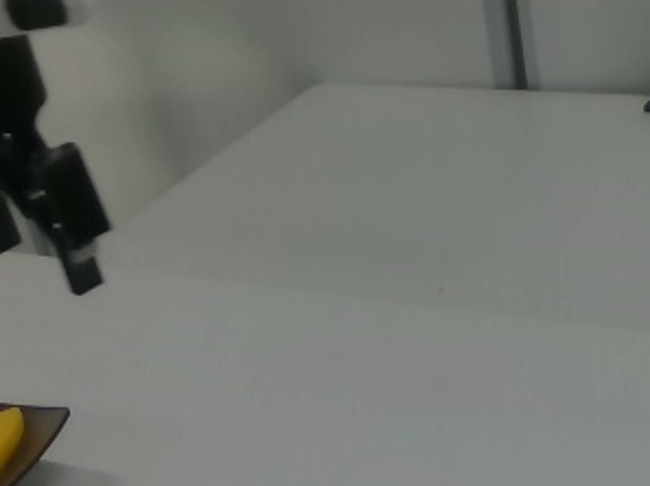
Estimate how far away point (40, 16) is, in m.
0.752
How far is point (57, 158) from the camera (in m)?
0.789
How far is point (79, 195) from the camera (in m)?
0.804
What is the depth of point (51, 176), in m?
0.787
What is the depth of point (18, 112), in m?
0.792
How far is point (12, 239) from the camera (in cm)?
91.0
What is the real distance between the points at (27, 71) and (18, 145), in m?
0.044
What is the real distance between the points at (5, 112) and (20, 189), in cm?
5.1
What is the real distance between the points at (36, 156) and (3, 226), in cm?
12.5
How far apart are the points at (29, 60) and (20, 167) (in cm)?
6.4
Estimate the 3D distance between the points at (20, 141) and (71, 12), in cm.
9.2
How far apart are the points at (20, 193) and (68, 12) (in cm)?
12.4
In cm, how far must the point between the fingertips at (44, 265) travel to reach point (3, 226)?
4.6
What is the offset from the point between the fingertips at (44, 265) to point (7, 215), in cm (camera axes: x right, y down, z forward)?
-3.0, -3.5, 1.5
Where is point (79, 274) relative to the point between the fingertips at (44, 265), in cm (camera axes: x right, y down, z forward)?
3.8, 0.9, -4.5
